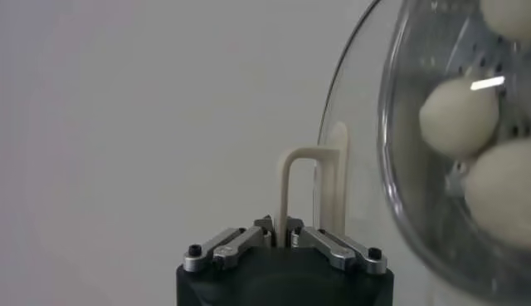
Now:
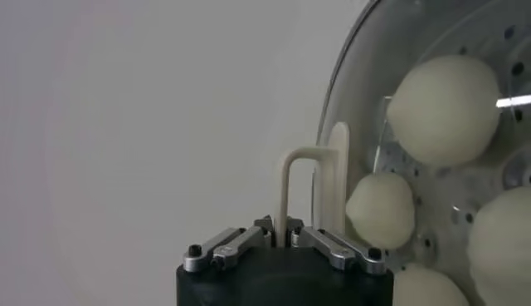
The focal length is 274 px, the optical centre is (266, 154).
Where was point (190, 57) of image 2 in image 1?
[248, 13]
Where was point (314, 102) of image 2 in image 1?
[366, 58]
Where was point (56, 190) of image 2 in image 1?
[117, 133]
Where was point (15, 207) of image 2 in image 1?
[81, 147]
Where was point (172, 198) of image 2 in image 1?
[223, 147]
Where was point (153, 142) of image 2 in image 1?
[209, 92]
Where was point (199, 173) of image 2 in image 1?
[250, 124]
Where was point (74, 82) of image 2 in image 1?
[141, 34]
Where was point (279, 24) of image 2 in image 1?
out of view
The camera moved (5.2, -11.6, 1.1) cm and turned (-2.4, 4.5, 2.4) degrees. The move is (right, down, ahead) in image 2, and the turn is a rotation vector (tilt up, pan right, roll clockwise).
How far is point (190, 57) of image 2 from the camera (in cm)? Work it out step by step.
In image 1: (248, 13)
Lens distortion: small
Corrected for the turn = (248, 13) rotated by (2.4, -4.5, -2.4) degrees = (219, -2)
Disparity in y = -2 − 57 = -59 px
Pixels from centre = -2 − 154 = -156 px
Depth = (focal length × move down − pixels from centre × move ahead) ÷ disparity = (274 × (-11.6) − (-156) × 1.1) ÷ (-59) = (-3178.4 − (-171.6)) ÷ (-59) = -3006.8 ÷ (-59) = 51.0 cm
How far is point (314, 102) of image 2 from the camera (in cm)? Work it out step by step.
In image 1: (366, 58)
Lens distortion: small
Corrected for the turn = (366, 58) rotated by (2.4, -4.5, -2.4) degrees = (339, 44)
Disparity in y = 44 − 102 = -58 px
Pixels from centre = 44 − 154 = -110 px
Depth = (focal length × move down − pixels from centre × move ahead) ÷ disparity = (274 × (-11.6) − (-110) × 1.1) ÷ (-58) = (-3178.4 − (-121)) ÷ (-58) = -3057.4 ÷ (-58) = 52.7 cm
